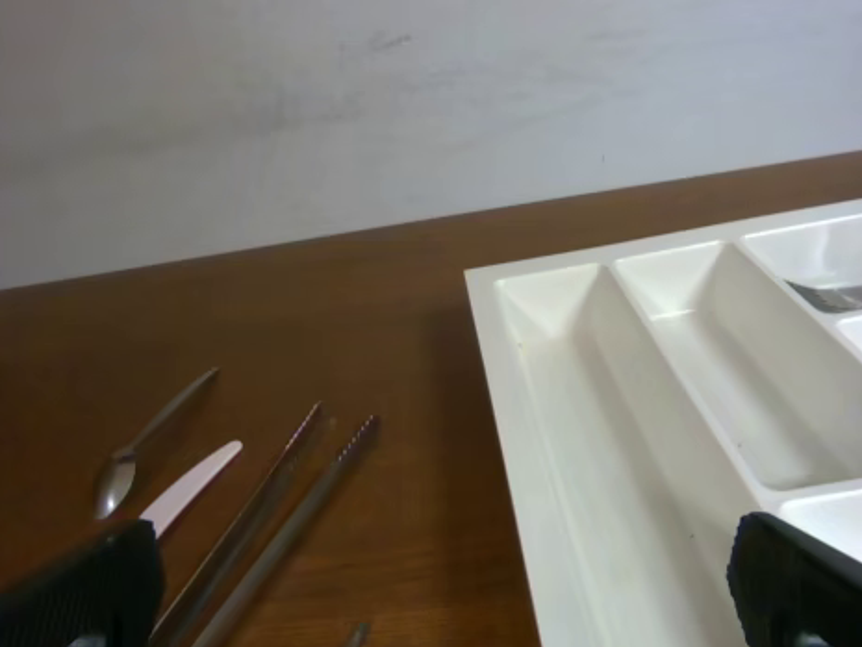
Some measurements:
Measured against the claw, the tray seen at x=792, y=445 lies right.
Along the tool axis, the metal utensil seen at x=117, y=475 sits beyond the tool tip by 0.214 m.
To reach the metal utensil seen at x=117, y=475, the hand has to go left.
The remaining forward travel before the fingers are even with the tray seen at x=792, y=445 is 0.183 m.
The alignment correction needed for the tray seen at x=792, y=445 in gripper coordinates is 0.177 m to the right and 0.116 m down.
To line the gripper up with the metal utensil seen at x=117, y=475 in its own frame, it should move 0.200 m to the left and 0.161 m down.
